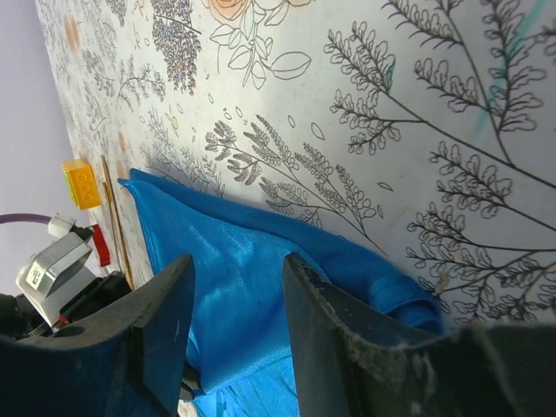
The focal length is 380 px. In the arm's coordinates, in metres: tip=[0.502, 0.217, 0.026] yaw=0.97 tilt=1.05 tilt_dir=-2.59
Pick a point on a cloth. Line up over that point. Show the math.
Cloth: at (238, 239)
Going straight down, the gripper lands at: (269, 247)
Offset right in the picture ~ -0.023 m
Offset up in the picture ~ -0.009 m (measured in the arm's xy plane; from this camera angle, the point appears above the landing spot)
Picture right, in the arm's axes = (cos(yaw), sin(yaw)) = (cos(0.97), sin(0.97)) = (0.565, 0.825)
Picture up, in the arm's axes = (-sin(yaw), cos(yaw)) = (-0.825, 0.565)
Move = offset right * picture right + offset up * picture up = -0.023 * (0.565, 0.825) + (-0.009) * (-0.825, 0.565) = (-0.006, -0.024) m
New position = tip + move = (0.502, 0.217) + (-0.006, -0.024) = (0.496, 0.193) m
Distance to move = sqrt((-0.006)**2 + (-0.024)**2) = 0.025 m
Already lined up (within 0.02 m)? 0.025 >= 0.02, so no
